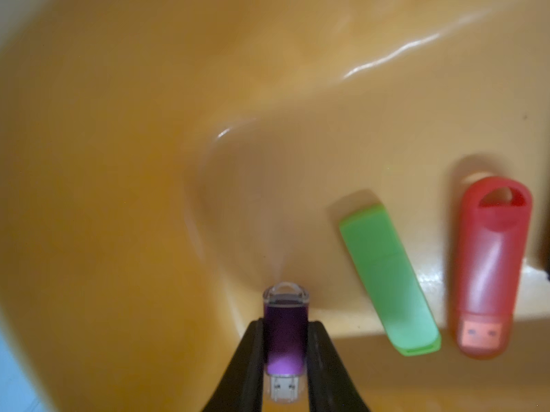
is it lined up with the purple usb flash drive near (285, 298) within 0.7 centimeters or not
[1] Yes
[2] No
[2]
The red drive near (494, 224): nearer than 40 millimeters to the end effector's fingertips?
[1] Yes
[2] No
[2]
